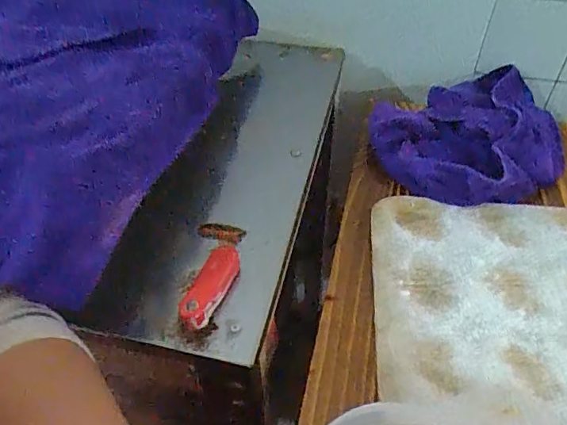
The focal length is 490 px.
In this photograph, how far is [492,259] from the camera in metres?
0.464

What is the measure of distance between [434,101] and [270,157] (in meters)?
0.542

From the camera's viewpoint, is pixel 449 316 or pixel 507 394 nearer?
pixel 507 394

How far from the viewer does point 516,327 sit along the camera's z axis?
413mm

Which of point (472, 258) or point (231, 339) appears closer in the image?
point (231, 339)

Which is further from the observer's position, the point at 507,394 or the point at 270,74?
the point at 270,74

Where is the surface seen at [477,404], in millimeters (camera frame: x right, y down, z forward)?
(144, 142, 365)

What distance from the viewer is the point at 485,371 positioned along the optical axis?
1.261 feet

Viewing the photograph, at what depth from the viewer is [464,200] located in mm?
510

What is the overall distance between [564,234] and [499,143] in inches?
4.27

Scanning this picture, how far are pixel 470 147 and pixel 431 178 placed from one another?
0.049m

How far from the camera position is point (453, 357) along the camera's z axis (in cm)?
39.3

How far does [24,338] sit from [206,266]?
0.437 ft

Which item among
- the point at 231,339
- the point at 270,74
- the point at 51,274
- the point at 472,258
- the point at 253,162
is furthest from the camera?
the point at 253,162

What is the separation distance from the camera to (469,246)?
47.3 centimetres

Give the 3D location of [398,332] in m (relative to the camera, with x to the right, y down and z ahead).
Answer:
(0.095, 0.099, 0.408)

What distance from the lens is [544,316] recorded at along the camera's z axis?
42.2 cm

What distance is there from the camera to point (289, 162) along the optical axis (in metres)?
1.094

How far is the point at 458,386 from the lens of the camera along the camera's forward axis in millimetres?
377

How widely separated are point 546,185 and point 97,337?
0.470m

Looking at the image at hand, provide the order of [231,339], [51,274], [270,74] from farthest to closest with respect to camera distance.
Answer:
[270,74] > [51,274] > [231,339]

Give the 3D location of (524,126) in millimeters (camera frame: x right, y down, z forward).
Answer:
(264, -94, 540)

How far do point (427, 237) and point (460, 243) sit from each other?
0.032 m
